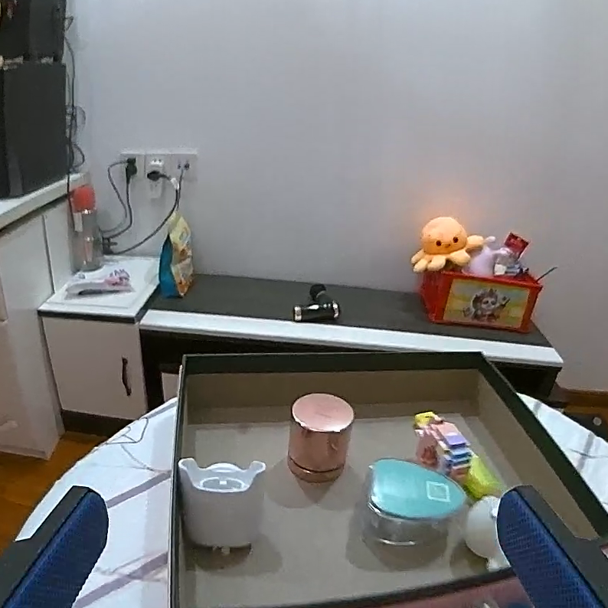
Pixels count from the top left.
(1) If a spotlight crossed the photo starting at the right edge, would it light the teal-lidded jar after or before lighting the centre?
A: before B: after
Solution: A
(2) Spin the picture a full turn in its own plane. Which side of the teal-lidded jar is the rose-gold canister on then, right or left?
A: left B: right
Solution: A
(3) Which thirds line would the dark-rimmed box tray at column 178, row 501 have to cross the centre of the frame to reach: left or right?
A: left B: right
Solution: B
